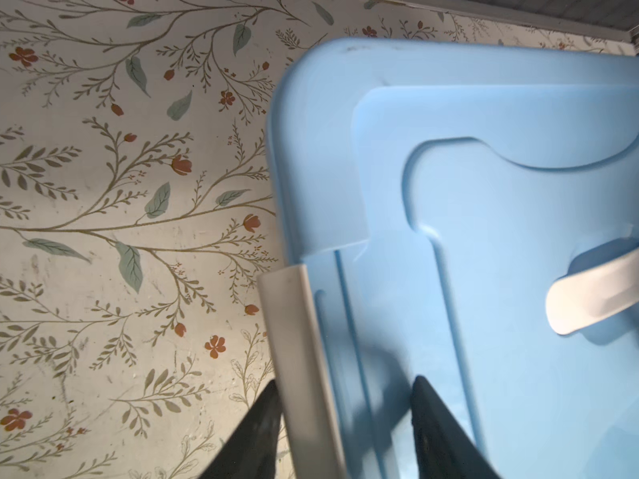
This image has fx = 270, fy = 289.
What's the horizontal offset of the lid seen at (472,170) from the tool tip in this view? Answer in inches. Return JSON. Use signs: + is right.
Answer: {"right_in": 2.2}
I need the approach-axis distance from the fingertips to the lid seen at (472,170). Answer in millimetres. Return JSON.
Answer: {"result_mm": 53}
